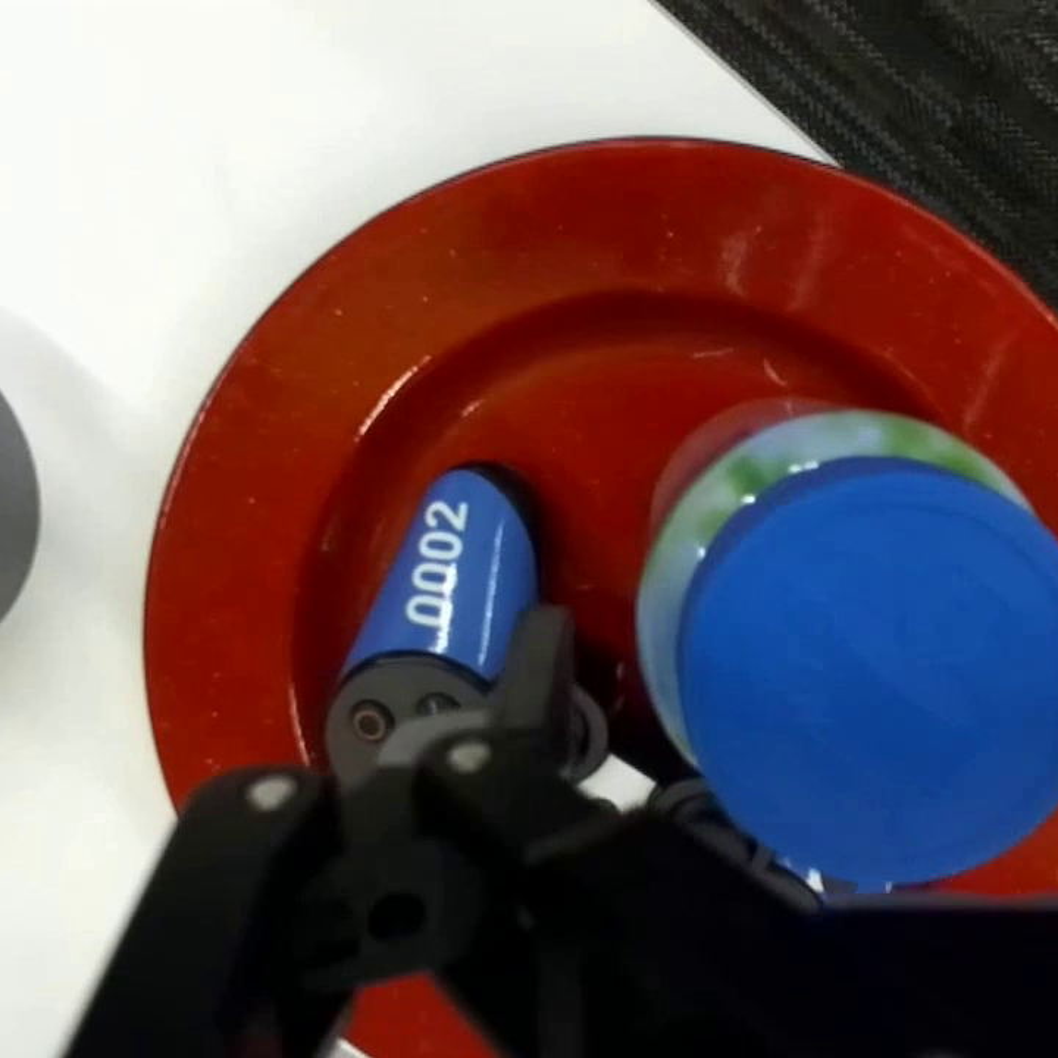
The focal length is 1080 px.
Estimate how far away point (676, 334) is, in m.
0.27
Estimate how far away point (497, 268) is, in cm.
26.0
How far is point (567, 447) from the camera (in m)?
0.28
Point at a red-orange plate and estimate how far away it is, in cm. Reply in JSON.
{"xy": [628, 284], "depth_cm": 26.3}
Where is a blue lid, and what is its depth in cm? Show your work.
Position in the image: (888, 641)
Edge pixels: (822, 871), (954, 475)
Size in pixels = sqrt((954 - 822)^2 + (871 - 475)^2) = 417 px
Real size: about 5.7 cm
Depth = focal length * real size / size in pixels = 1080 * 5.7 / 417 = 14.8 cm
